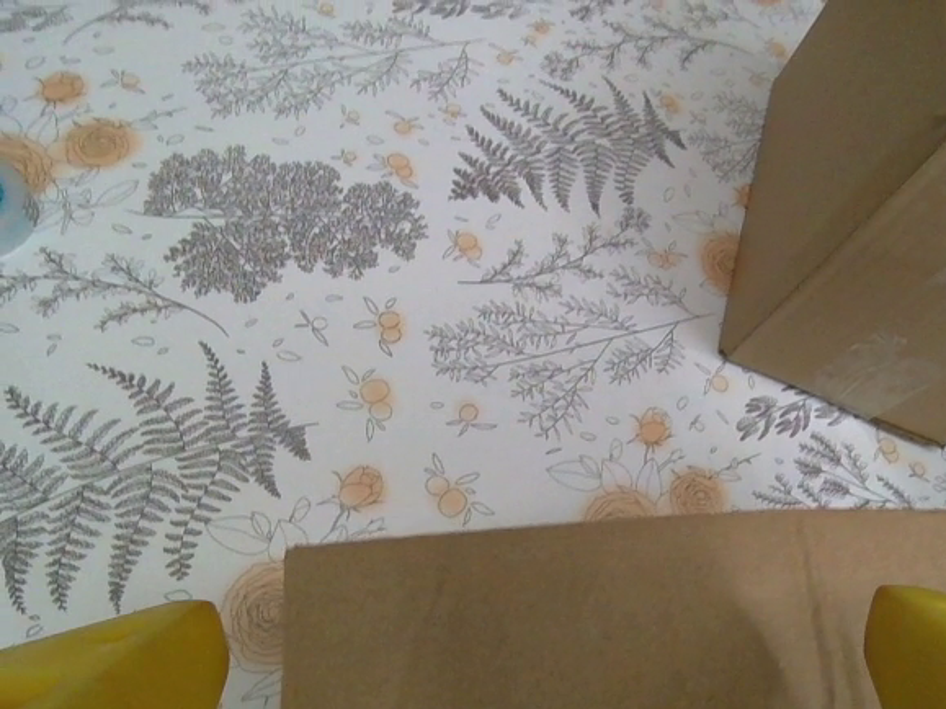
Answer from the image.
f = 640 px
1. If the gripper needs to retreat from the tape roll, does it go right or left from the camera's viewpoint?
right
2. Between the tape roll and the image centre, which has the smaller pixel x-coordinate, the object or the centre?
the object
